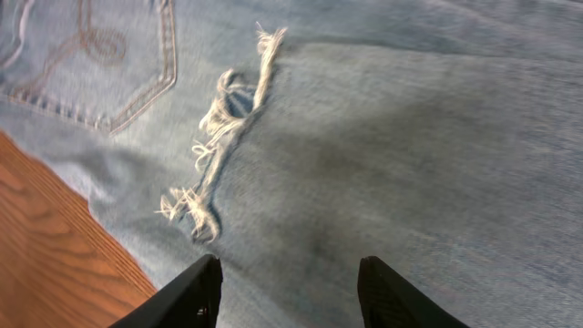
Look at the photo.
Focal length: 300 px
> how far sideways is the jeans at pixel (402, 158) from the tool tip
right 0.06 m
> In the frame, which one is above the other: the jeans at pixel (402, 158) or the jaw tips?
the jeans at pixel (402, 158)
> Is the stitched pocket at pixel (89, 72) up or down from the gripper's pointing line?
up
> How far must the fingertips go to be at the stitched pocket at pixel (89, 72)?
0.24 m
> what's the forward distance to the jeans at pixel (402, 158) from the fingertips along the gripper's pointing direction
0.07 m
